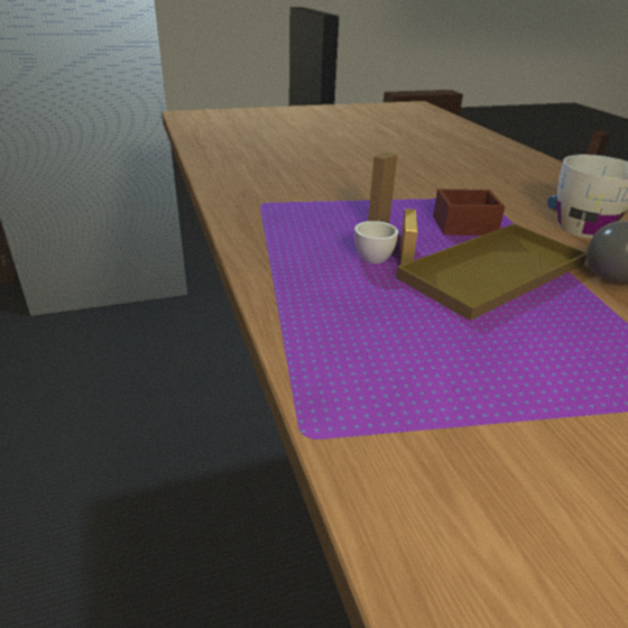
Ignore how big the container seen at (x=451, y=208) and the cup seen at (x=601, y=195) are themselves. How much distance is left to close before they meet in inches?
3.1 inches.
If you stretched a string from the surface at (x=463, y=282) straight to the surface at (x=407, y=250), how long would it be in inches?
2.6 inches.
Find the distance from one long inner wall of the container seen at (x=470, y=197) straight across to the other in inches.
1.9 inches.
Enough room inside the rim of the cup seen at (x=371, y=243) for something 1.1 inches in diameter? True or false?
True.
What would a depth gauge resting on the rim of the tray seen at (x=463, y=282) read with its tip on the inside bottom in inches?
0.5 inches.
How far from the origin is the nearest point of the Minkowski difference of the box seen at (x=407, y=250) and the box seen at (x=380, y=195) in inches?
1.7 inches.
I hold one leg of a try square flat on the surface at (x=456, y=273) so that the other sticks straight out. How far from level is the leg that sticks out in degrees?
90°.
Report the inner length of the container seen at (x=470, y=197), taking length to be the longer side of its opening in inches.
2.4 inches.
